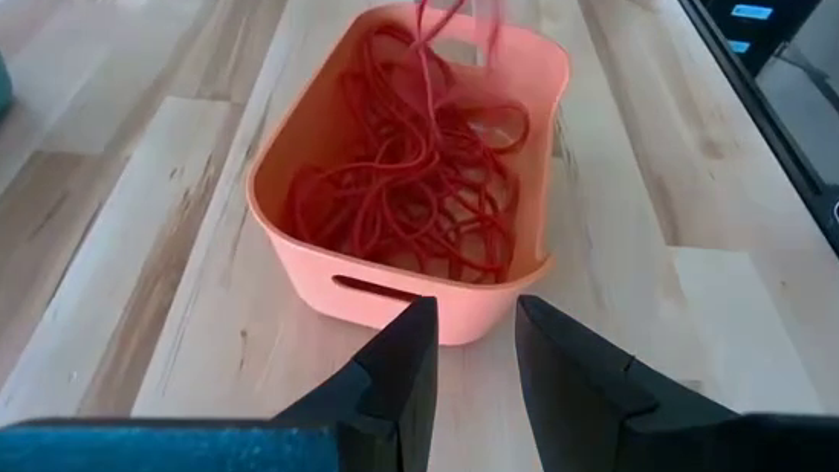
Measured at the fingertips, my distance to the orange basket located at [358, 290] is 6.9 cm.
